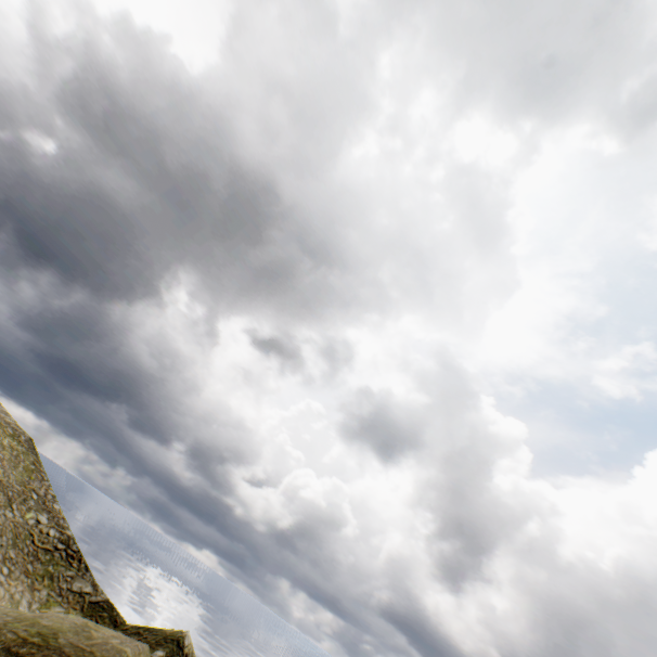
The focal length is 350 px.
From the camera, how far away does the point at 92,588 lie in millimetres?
33017

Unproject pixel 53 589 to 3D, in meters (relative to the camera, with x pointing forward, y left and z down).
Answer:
(30.60, 24.11, 22.95)

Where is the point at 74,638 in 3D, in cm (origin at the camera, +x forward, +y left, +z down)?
(1388, 1012, 1236)

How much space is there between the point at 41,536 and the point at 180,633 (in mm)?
16368

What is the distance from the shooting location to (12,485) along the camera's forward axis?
34.3 metres

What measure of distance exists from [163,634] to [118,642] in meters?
21.6

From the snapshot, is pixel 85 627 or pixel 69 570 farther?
pixel 69 570

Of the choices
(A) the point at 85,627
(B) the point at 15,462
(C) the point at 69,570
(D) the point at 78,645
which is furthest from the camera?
(B) the point at 15,462

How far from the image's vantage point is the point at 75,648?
13.3m

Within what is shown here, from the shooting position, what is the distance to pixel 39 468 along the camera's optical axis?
40265 mm

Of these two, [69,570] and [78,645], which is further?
[69,570]

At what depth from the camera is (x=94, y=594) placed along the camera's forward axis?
32.5 meters

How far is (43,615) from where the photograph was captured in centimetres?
1520

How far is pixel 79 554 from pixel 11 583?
8012 mm

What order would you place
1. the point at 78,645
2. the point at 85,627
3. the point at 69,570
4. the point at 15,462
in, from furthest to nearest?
the point at 15,462 > the point at 69,570 > the point at 85,627 > the point at 78,645

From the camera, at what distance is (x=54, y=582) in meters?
31.1

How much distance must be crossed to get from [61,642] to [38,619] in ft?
6.86

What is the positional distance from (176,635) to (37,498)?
2030cm

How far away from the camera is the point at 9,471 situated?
116ft

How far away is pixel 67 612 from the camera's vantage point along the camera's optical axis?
2969 cm

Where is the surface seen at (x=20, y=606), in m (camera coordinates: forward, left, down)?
(27.01, 23.87, 21.59)

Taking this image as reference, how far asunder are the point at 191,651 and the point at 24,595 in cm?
1430
